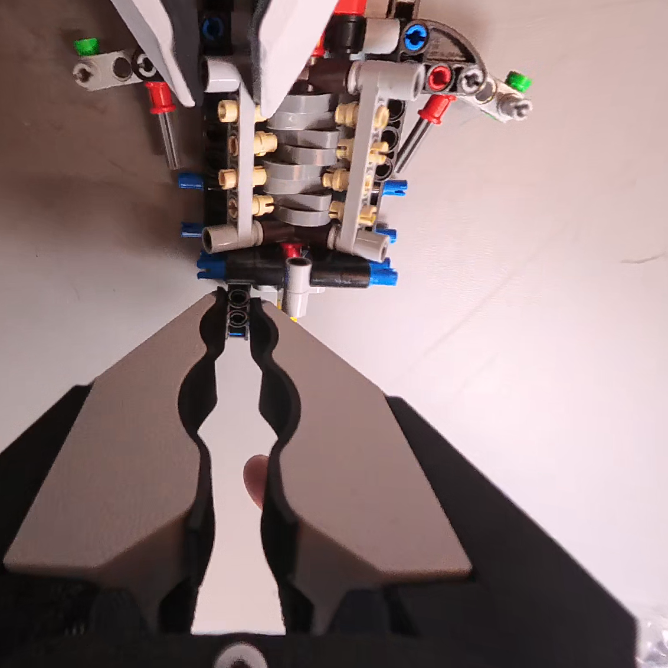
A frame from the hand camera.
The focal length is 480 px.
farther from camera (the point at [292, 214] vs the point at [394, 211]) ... point at [394, 211]
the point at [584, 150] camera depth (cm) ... 17.1
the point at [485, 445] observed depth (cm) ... 23.3
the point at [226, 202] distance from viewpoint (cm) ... 14.0
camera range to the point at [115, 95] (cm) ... 13.4
